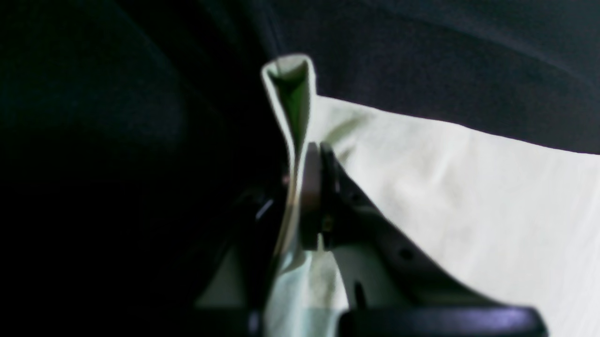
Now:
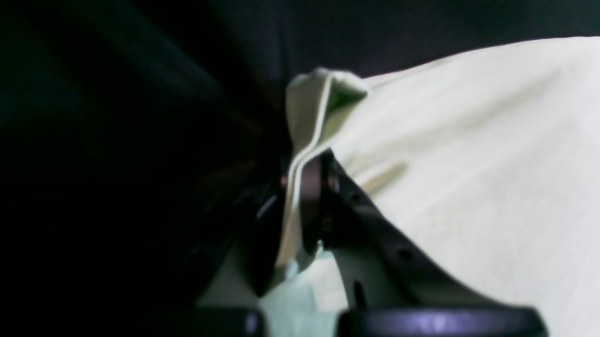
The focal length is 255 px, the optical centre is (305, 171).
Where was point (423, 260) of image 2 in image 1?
on the gripper
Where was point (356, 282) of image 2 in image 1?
on the gripper
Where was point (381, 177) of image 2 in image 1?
hidden
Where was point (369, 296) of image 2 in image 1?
on the gripper
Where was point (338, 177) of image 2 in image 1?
on the gripper
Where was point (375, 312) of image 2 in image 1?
on the gripper
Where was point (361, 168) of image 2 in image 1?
hidden
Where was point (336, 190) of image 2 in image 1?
on the gripper
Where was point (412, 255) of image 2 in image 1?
on the gripper
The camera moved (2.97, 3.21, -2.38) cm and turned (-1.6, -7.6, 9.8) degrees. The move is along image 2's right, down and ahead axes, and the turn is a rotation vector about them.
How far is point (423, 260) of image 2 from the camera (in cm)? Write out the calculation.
In image 1: it moves with the camera, so can't triangulate
Depth ≈ 6.2 cm
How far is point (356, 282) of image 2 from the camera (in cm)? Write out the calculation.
In image 1: it moves with the camera, so can't triangulate
Depth ≈ 8.1 cm
